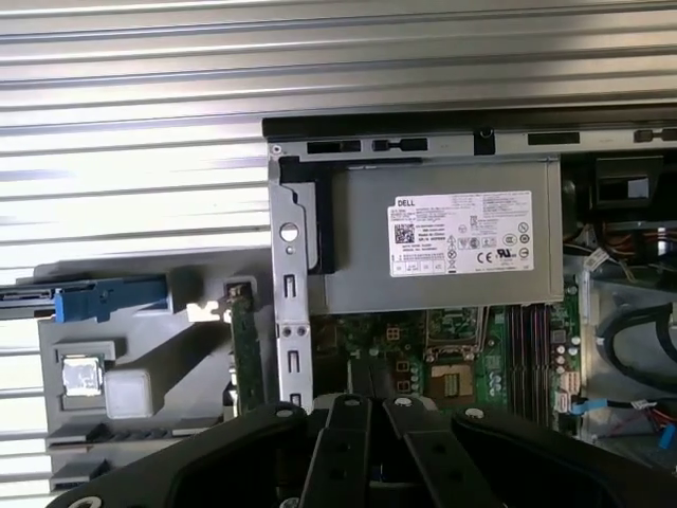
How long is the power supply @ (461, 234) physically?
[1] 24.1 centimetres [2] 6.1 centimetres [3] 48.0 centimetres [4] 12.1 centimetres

4

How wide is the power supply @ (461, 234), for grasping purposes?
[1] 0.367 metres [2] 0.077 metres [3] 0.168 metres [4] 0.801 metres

2

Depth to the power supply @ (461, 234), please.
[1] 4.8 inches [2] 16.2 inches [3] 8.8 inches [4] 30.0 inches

3

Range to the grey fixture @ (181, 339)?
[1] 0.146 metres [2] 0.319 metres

2

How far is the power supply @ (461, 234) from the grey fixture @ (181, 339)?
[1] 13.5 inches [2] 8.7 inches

2

